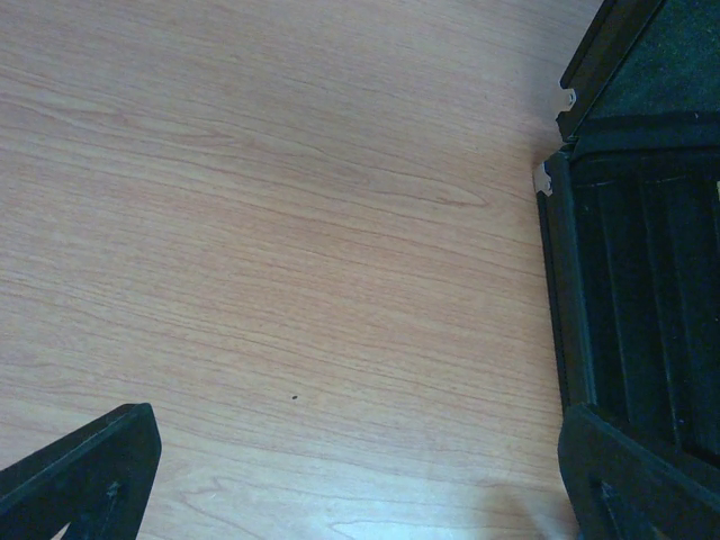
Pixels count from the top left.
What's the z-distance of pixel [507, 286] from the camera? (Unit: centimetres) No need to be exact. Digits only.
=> 26
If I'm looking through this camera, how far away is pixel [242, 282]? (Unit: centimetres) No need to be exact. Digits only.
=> 25
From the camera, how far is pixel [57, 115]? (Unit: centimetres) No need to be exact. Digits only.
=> 25
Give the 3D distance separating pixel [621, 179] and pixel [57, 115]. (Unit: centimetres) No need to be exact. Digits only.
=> 33
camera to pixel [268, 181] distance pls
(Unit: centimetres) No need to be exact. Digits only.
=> 26
